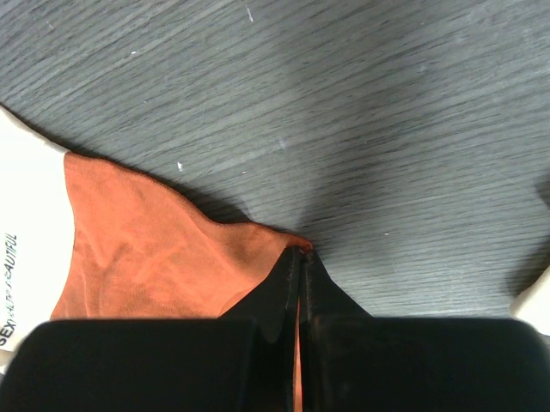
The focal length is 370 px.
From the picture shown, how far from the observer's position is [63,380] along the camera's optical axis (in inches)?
1.27

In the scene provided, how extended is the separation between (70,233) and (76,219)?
1.5 centimetres

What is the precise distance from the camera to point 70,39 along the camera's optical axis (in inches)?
5.10

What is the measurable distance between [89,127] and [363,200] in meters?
0.108

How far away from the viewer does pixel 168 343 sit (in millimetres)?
34

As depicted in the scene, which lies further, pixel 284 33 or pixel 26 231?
pixel 26 231

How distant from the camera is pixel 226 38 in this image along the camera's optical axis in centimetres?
11.1

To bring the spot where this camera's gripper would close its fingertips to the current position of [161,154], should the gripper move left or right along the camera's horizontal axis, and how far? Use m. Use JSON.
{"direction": "left", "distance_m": 0.052}

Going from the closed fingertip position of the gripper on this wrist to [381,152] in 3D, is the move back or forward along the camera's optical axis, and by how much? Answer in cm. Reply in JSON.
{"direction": "back", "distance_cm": 3.5}

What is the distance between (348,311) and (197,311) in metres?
0.120

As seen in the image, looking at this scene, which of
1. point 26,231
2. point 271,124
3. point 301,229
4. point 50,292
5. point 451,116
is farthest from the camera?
point 50,292

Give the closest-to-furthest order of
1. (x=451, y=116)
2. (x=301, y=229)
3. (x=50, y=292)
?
(x=451, y=116) → (x=301, y=229) → (x=50, y=292)

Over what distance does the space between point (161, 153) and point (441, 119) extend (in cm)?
9.9

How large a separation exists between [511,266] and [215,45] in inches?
4.75

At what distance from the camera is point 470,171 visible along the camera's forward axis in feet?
0.352

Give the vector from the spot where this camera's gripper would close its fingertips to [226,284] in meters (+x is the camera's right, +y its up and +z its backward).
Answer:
(-0.031, -0.015, -0.019)

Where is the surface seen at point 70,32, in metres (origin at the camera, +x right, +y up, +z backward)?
(-0.067, 0.057, -0.128)

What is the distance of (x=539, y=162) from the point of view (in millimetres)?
99

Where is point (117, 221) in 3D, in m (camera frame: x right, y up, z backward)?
(-0.070, -0.007, -0.171)

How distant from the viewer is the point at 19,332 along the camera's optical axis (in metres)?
0.279

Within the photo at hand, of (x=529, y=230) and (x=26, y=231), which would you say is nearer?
(x=529, y=230)

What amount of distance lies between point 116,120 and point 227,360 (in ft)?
0.425

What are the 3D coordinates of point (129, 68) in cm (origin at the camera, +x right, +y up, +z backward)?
(-4.8, 4.6, -12.8)

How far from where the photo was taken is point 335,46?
10.2 centimetres

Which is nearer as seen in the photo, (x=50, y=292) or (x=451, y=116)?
(x=451, y=116)

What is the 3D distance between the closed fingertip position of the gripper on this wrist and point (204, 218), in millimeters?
40

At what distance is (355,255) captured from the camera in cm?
14.0
